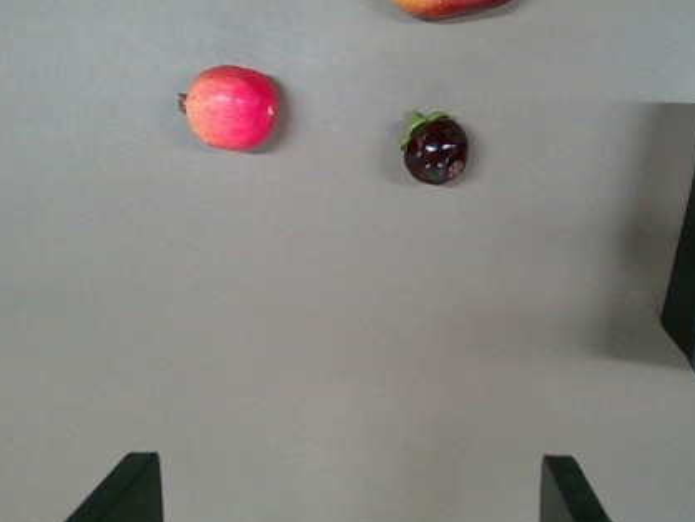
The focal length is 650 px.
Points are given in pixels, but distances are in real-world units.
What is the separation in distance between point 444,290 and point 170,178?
293 mm

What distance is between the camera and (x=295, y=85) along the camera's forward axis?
2.014 feet

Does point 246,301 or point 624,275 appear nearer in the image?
point 624,275

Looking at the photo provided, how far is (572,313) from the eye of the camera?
2.061 ft

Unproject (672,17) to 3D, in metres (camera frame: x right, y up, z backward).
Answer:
(0.297, 0.223, -0.561)

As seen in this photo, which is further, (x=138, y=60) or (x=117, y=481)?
(x=138, y=60)

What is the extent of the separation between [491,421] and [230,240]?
1.065 feet

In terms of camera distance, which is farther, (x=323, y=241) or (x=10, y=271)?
(x=10, y=271)

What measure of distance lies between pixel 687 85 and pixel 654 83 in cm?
3.1

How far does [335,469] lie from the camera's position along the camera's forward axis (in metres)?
0.69

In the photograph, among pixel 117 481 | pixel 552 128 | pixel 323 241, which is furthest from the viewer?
pixel 323 241

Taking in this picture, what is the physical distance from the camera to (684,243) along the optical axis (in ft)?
1.92

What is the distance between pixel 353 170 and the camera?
624 mm

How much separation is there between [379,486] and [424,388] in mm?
122

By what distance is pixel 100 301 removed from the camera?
685mm

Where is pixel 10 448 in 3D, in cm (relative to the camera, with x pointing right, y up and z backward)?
(-36.8, -20.5, -73.3)

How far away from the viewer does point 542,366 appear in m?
0.64

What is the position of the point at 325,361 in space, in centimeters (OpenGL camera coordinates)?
(-2.2, -10.3, -66.9)

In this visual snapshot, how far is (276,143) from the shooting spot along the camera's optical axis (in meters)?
0.63

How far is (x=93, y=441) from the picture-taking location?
2.362 ft

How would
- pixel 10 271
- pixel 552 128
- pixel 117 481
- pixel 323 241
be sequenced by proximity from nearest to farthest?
pixel 117 481, pixel 552 128, pixel 323 241, pixel 10 271

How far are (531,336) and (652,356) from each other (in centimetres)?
12.4

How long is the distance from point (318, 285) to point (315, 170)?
0.376 feet
